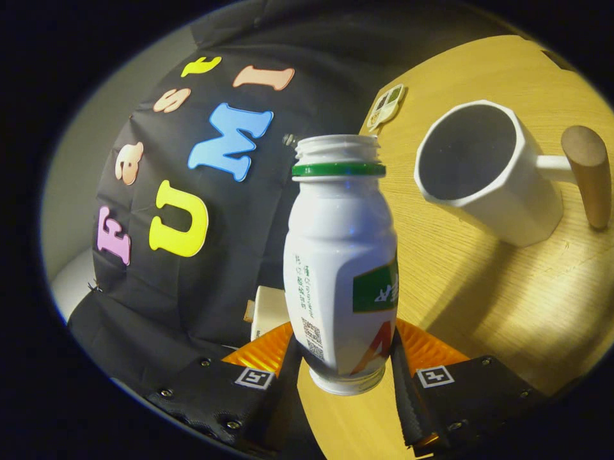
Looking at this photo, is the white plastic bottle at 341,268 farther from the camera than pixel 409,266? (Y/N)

N

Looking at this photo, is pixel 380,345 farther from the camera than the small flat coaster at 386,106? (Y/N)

N

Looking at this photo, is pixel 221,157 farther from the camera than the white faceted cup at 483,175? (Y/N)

Y

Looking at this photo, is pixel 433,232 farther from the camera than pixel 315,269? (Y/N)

Y

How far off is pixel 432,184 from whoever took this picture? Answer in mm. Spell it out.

one hundred six millimetres

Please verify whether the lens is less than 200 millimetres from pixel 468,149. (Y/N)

Y

